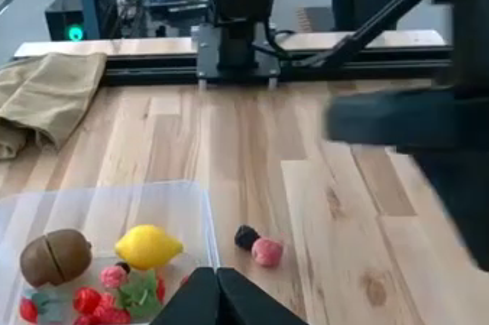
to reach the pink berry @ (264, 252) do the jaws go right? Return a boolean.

True

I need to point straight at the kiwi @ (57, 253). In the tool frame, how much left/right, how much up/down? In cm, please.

12.3 centimetres left / 12.6 centimetres down

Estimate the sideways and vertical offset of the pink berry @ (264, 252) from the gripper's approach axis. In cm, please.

7.0 centimetres right / 13.8 centimetres down

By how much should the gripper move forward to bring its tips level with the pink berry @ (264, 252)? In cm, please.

Around 31.9 centimetres

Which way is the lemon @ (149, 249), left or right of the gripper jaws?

Left

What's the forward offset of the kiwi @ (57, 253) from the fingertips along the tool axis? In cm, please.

Around 29.0 centimetres

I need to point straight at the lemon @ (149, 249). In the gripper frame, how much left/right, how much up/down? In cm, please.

3.9 centimetres left / 12.3 centimetres down

